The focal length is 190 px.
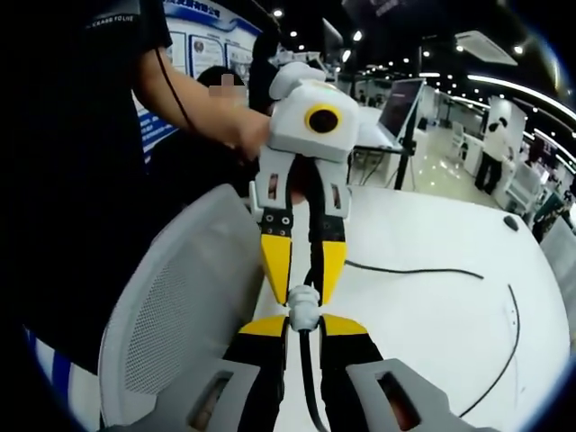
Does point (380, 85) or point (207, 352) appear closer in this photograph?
point (207, 352)

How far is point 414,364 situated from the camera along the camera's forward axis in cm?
19.5

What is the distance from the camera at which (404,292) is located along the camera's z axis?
301 mm

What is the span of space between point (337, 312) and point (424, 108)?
6032 mm

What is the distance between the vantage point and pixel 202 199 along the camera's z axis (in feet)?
0.940

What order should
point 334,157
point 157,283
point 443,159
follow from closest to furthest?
point 334,157
point 157,283
point 443,159

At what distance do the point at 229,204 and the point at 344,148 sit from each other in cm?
23.2

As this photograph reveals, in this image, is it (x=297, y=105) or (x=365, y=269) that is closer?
(x=297, y=105)

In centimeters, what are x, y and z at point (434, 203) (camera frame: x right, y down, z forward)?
(46.3, -6.8, 51.9)

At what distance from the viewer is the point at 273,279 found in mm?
122

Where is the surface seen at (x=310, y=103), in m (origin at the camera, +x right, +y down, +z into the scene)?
(0.011, -0.088, 0.119)

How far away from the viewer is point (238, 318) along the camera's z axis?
28.5 cm

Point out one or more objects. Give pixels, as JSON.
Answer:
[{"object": "cable gland", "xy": [305, 307]}]

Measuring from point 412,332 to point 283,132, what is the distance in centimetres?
34.3

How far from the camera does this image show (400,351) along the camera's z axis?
218 millimetres

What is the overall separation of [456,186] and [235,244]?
3.388m

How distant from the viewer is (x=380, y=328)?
0.255m

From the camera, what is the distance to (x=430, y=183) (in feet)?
7.437
